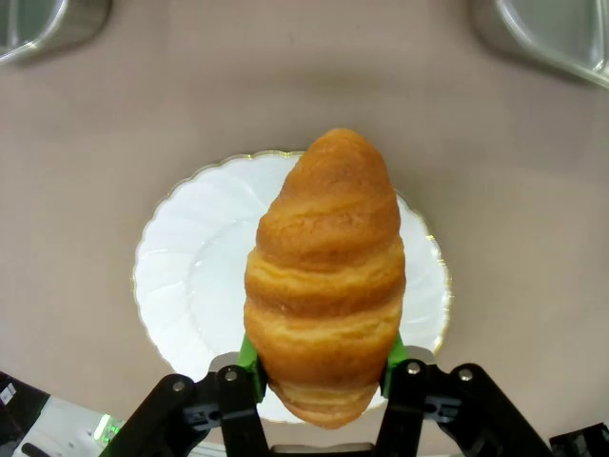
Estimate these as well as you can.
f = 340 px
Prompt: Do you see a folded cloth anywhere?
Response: Nope

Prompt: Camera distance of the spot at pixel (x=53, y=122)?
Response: Its depth is about 19.7cm.

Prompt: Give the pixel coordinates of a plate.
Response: (x=189, y=287)

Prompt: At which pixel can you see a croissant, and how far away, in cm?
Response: (x=325, y=276), 10.9cm

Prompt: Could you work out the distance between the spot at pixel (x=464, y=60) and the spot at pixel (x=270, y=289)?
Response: About 16.8cm.

